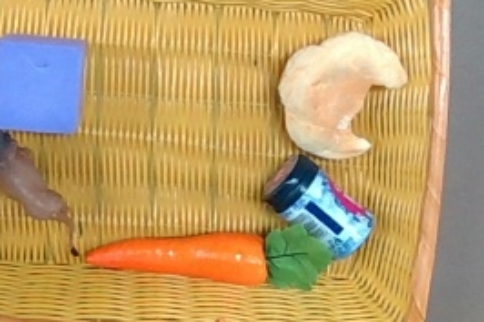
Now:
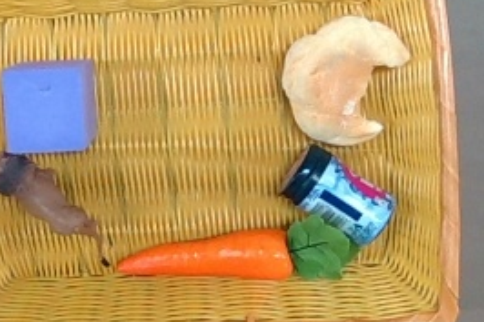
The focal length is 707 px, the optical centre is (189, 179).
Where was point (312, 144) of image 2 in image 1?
[299, 154]
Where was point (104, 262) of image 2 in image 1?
[73, 251]
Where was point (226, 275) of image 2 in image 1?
[197, 276]
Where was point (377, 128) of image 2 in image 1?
[365, 145]
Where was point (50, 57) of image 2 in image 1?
[41, 32]
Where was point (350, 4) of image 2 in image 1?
[352, 20]
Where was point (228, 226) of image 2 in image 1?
[204, 227]
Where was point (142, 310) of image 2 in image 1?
[111, 304]
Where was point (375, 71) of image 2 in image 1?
[371, 90]
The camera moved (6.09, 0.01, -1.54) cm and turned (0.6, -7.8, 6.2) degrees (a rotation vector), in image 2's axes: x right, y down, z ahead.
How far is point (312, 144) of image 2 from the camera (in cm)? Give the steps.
Match in image 1: (299, 154)
Lens distortion: small
Without the rotation = (299, 154) rotated by (-0.6, 7.8, -6.2) degrees = (397, 143)
Parallax in x = 397 - 312 = 85 px
Pixels from centre = 397 - 189 = 208 px
Depth = (focal length * move right - pixels from centre * move ahead) / parallax = (707 * 6.09 - 208 * (-1.54)) / 85 = (4305.63 - (-320.32)) / 85 = 4625.95 / 85 = 54.4 cm
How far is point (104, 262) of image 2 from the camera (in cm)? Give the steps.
Match in image 1: (73, 251)
Lens distortion: small
Without the rotation = (73, 251) rotated by (-0.6, 7.8, -6.2) degrees = (179, 264)
Parallax in x = 179 - 104 = 75 px
Pixels from centre = 179 - 189 = -10 px
Depth = (focal length * move right - pixels from centre * move ahead) / parallax = (707 * 6.09 - (-10) * (-1.54)) / 75 = (4305.63 - 15.4) / 75 = 4290.23 / 75 = 57.2 cm
